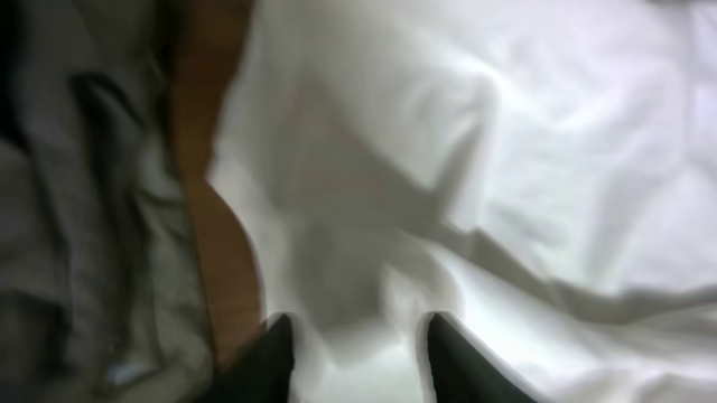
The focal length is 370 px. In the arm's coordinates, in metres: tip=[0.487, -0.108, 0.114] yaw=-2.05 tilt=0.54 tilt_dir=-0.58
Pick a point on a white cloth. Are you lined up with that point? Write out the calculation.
White cloth: pixel (464, 168)
Spot straight below the gripper: (346, 274)
Gap right in the image ≈ 0.071 m
Gap up in the image ≈ 0.064 m
Image right, in the arm's axes = (cos(yaw), sin(yaw)) = (cos(-2.05), sin(-2.05)) = (-0.461, -0.887)
Image up, in the arm's axes = (-sin(yaw), cos(yaw)) = (0.887, -0.461)
Move = gap right × image right + gap up × image up = 0.071 × (-0.461, -0.887) + 0.064 × (0.887, -0.461) = (0.024, -0.092) m
Target = tip + move = (0.487, -0.108) + (0.024, -0.092) = (0.511, -0.200) m
Distance to move = √(0.024² + (-0.092)²) = 0.095 m
Lined up (within 0.02 m)? 0.095 ≥ 0.02, so no
